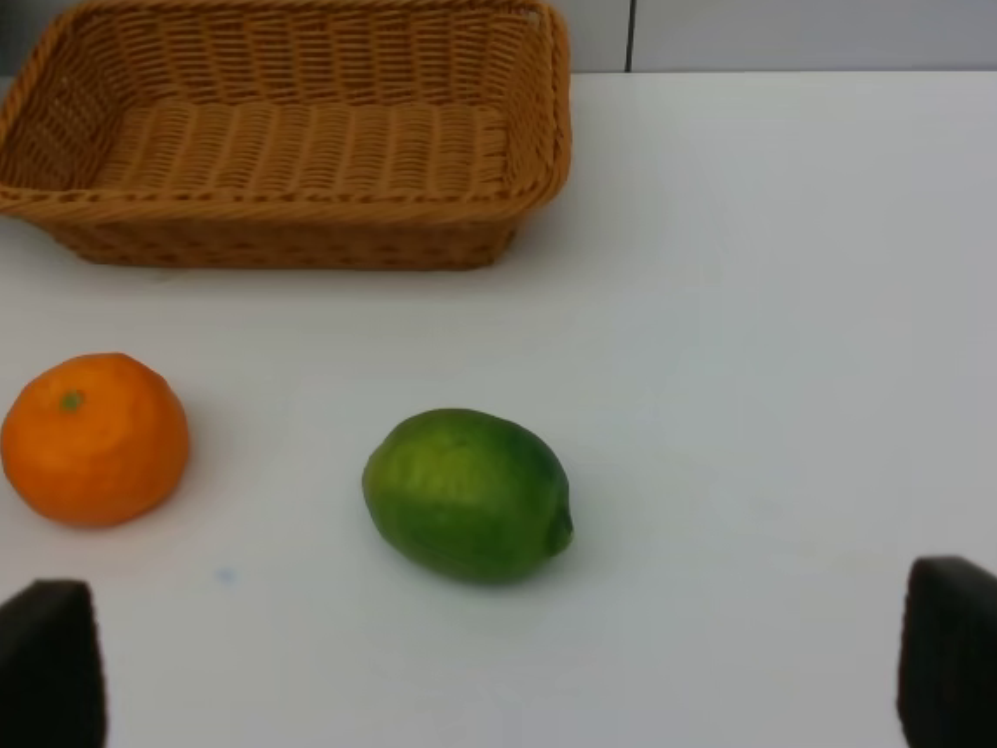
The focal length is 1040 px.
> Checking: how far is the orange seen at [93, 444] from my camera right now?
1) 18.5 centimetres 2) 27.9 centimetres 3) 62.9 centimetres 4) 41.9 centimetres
4
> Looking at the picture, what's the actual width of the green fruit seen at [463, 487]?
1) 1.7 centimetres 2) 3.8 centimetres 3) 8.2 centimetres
3
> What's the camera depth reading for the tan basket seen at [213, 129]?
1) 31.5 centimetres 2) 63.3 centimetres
2
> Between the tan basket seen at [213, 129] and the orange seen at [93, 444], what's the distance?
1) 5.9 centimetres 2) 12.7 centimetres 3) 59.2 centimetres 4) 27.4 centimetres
4
